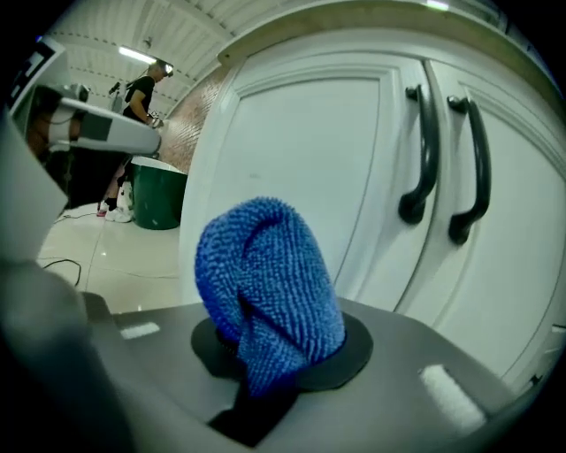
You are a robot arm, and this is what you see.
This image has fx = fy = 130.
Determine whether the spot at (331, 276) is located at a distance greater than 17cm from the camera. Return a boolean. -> false
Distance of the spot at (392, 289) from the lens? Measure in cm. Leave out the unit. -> 7.3
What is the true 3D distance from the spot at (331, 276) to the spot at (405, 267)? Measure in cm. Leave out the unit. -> 5.4
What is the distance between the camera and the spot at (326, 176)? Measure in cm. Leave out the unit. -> 10.1
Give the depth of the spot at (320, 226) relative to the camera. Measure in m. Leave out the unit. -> 0.104
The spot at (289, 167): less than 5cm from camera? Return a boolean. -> false
